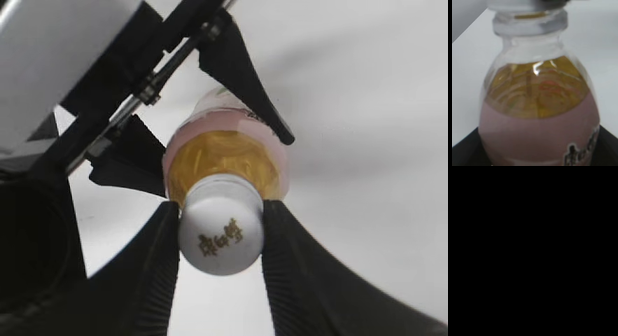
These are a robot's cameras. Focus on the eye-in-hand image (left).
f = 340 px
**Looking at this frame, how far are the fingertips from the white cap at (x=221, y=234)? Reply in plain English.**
About 0.8 centimeters.

